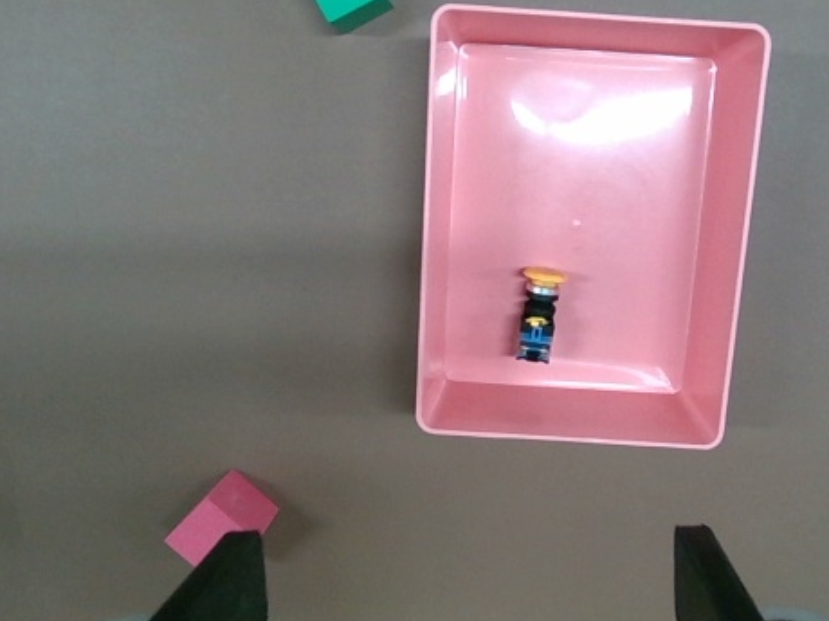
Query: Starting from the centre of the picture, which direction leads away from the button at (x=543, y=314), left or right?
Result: Left.
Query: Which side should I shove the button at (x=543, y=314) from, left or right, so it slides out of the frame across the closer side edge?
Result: Left.
